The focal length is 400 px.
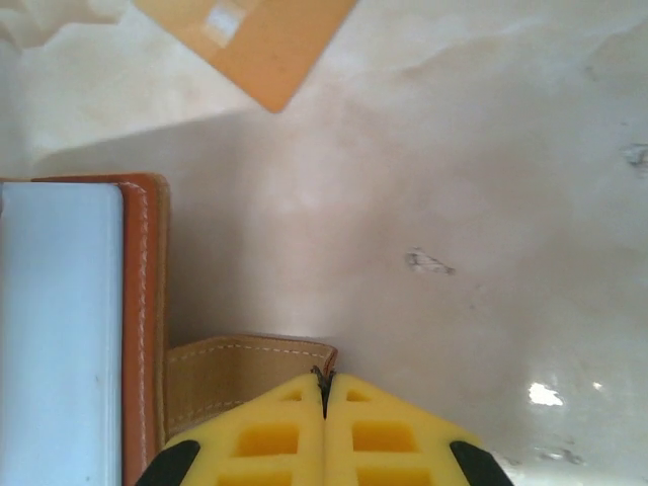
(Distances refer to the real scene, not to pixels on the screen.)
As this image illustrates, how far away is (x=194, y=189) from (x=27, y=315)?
1.90 inches

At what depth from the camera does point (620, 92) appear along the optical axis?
83 millimetres

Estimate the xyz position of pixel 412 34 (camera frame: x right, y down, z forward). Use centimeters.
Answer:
(2.0, -4.9, 9.1)

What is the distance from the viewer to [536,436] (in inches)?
3.75

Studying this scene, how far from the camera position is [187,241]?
0.366ft

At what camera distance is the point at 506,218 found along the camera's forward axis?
0.299ft

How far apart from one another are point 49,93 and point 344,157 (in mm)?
92

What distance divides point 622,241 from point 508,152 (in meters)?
0.03

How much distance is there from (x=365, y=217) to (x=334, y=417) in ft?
0.16

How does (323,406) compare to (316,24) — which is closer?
(323,406)

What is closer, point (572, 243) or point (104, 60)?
point (572, 243)

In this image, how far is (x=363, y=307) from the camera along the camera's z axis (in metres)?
0.10

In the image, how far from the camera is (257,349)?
0.356 feet

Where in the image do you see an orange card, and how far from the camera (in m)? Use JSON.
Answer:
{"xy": [254, 42], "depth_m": 0.100}

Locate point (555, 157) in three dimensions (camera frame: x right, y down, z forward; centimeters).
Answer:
(5.1, -2.0, 8.7)

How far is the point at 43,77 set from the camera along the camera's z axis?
117 mm

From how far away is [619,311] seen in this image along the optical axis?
88mm

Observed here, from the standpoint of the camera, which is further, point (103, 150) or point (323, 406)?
point (103, 150)
